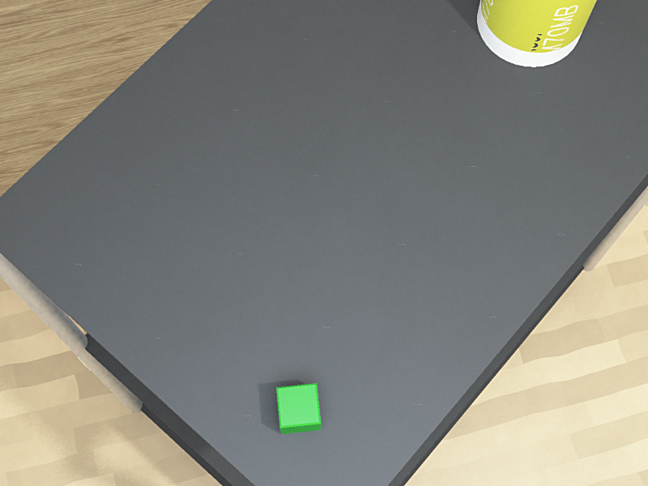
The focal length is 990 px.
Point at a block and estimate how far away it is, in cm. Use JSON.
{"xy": [298, 408], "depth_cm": 47.7}
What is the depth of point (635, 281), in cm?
105.7
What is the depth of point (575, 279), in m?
1.055
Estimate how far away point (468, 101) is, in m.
0.558
